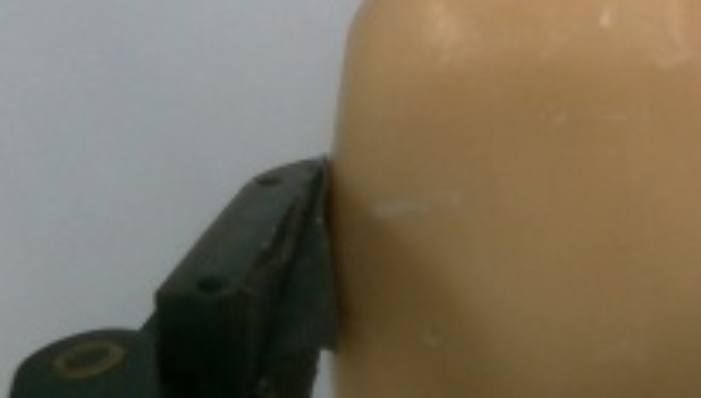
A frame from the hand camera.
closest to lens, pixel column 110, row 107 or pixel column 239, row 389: Pixel column 239, row 389.
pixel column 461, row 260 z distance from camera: 8cm.
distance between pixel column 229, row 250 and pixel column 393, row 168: 2cm.
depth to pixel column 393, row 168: 8cm.
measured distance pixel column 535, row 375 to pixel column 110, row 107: 14cm.
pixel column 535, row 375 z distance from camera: 8cm.
